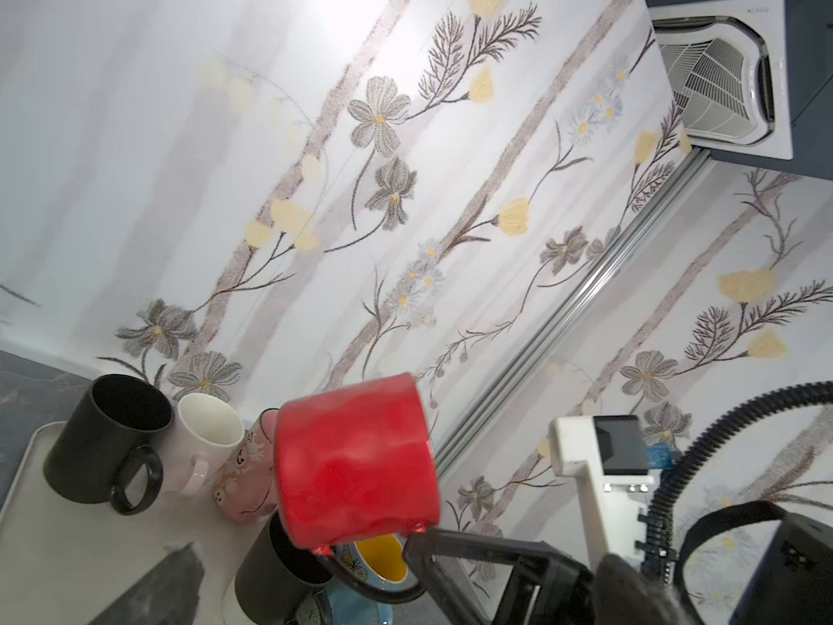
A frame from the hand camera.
**Question:** Say the depth of the tray at (65, 556). (in cm)
**Answer:** 35

**Question:** Tell me if the red mug at (356, 472) would slide into a 20 cm opening without touching the sides. Return a boolean.
**Answer:** True

**Question:** How far does the red mug at (356, 472) lie from the point of view of this shot? (in cm)
**Answer:** 21

